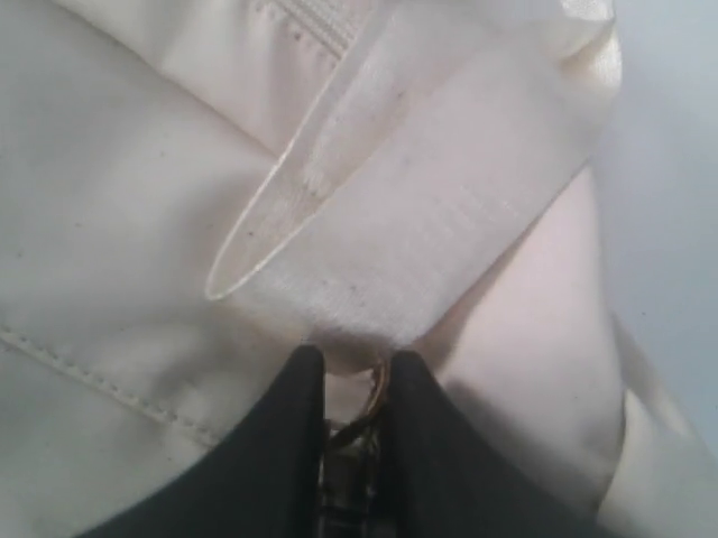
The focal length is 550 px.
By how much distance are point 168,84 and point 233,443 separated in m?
0.11

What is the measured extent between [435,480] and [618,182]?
19.2 centimetres

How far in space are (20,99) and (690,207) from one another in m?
0.24

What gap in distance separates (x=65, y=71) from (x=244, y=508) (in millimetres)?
126

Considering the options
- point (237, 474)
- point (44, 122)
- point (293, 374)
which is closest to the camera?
point (237, 474)

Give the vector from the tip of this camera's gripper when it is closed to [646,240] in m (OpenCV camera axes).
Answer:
(0.120, -0.035, 0.109)

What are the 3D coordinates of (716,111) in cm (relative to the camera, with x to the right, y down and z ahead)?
(15.0, -5.7, 23.3)

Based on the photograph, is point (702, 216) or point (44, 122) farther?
point (702, 216)

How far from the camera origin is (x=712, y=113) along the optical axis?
0.23m

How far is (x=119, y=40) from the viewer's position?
14.7 centimetres

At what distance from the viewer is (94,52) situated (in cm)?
14.7

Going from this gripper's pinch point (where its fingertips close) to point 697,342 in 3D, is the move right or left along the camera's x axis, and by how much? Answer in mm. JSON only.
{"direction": "right", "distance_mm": 143}

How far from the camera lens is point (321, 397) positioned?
0.332ft

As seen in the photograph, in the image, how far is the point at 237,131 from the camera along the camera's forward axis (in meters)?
0.15

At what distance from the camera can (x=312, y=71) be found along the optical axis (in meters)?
0.15

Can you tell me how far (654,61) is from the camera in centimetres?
22.9

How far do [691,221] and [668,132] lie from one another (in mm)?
38

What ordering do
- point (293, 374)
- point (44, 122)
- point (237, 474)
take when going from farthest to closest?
point (44, 122) → point (293, 374) → point (237, 474)

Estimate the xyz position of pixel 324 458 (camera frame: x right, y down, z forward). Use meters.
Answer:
(-0.006, 0.040, 0.106)

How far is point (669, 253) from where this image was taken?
231mm

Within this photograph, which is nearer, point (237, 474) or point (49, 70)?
point (237, 474)

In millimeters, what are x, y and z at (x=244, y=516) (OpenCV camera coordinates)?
(-12, 29, 61)

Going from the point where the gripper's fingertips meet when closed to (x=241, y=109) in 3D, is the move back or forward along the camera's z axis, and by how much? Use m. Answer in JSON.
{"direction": "forward", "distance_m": 0.032}

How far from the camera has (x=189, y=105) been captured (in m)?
0.15

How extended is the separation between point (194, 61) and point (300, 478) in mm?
115

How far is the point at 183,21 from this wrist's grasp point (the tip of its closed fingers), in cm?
10.5

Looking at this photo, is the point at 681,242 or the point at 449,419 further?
the point at 681,242
